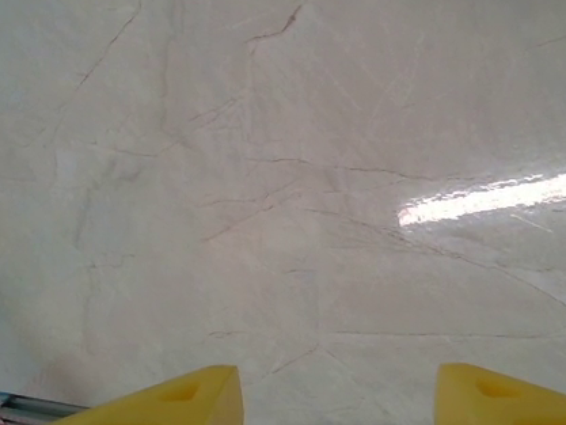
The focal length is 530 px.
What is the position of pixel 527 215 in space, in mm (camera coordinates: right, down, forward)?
(83, 1, 174)

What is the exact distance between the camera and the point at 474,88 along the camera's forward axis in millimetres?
161

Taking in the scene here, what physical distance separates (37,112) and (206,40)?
142 millimetres

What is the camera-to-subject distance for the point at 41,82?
286 millimetres

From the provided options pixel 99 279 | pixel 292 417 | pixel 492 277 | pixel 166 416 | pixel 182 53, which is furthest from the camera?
pixel 99 279

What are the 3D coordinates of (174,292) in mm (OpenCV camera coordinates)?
(-64, 48, 328)

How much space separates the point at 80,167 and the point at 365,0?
206 millimetres

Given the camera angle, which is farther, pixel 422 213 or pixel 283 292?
pixel 283 292

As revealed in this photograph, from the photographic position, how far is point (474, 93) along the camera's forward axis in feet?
0.530

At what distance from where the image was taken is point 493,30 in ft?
0.487

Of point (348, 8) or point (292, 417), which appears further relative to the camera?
point (292, 417)

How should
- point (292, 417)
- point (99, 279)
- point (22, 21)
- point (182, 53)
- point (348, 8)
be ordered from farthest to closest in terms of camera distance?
point (99, 279), point (292, 417), point (22, 21), point (182, 53), point (348, 8)

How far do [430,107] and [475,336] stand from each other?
0.329 feet

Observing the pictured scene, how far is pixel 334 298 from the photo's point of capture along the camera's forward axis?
0.822 ft

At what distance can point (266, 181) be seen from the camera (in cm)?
23.4

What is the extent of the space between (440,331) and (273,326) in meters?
0.098

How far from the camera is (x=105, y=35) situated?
0.241m

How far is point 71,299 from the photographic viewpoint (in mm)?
416

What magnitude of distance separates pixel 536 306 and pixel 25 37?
26.7 centimetres

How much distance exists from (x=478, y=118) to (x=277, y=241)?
116mm

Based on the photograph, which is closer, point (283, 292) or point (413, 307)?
point (413, 307)

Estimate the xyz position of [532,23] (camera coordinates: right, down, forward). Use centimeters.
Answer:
(7.0, -5.3, 14.2)

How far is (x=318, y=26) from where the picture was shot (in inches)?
7.07
